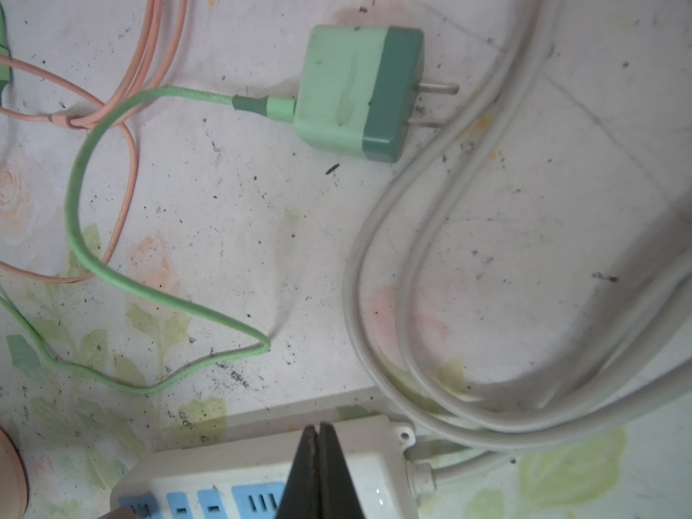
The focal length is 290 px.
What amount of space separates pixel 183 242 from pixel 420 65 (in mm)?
150

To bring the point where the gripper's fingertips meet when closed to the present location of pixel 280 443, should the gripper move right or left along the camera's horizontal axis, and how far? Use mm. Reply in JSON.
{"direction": "left", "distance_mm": 25}

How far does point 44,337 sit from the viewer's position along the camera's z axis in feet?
0.675

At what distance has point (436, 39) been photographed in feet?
0.433

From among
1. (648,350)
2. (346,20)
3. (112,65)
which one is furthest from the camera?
(112,65)

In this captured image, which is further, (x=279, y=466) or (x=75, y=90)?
(x=75, y=90)

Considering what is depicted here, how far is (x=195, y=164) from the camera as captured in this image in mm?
163

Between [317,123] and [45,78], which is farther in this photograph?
[45,78]

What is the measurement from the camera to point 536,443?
0.409 feet

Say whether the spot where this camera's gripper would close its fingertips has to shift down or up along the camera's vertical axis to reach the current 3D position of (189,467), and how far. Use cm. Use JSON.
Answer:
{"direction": "down", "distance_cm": 5.6}

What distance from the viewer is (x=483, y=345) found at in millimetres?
136

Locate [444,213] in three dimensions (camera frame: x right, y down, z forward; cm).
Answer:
(4.3, -1.8, 13.5)

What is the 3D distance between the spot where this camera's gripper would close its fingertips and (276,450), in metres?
0.071

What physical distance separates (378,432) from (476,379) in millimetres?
50

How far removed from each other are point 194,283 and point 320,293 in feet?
0.268

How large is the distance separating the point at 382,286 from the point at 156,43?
0.181 metres

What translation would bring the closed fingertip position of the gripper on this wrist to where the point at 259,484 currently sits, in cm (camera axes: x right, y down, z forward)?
(-3.3, 5.0, 4.5)

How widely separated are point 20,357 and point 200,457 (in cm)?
20.1

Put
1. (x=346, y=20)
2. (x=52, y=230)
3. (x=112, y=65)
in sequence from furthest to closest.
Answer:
(x=52, y=230), (x=112, y=65), (x=346, y=20)

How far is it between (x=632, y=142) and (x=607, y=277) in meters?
0.047

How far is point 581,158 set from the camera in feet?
0.407

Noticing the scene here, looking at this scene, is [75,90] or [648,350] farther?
[75,90]

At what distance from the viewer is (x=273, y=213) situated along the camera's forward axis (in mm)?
154

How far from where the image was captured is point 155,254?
0.174 m

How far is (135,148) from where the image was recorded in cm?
16.9

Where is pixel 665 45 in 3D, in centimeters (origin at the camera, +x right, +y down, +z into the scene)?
(10.9, -6.9, 11.7)

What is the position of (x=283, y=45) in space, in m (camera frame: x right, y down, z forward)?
(-0.032, -0.099, 0.146)
